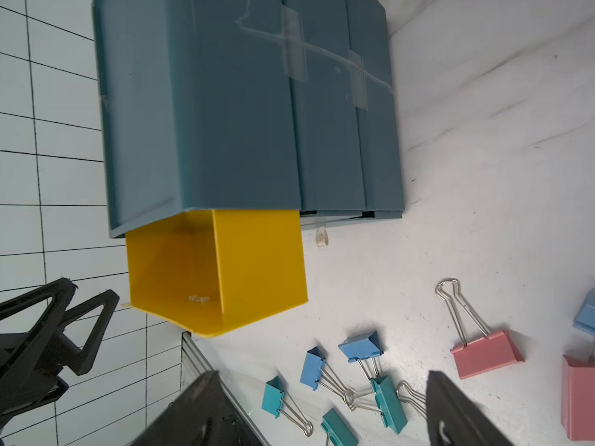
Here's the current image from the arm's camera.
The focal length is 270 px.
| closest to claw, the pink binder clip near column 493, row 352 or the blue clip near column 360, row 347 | pink binder clip |
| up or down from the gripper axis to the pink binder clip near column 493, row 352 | down |
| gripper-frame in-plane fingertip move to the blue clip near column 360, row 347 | right 4.3 cm; down 16.6 cm |
